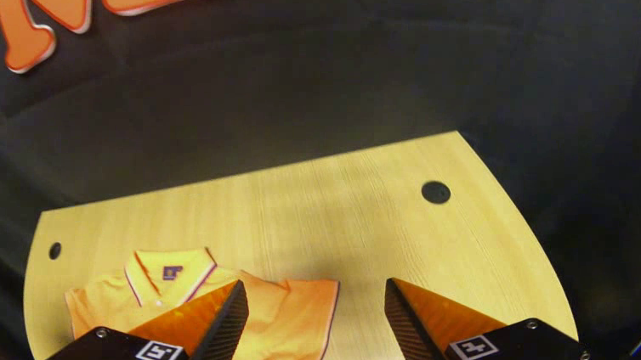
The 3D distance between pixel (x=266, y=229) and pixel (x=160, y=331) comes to 35.5 cm.
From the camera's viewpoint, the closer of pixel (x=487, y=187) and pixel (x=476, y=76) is pixel (x=476, y=76).
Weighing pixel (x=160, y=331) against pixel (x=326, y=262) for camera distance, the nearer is pixel (x=160, y=331).
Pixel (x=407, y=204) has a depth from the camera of 44.1 cm.
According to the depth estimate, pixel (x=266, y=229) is 43.4 cm from the camera.
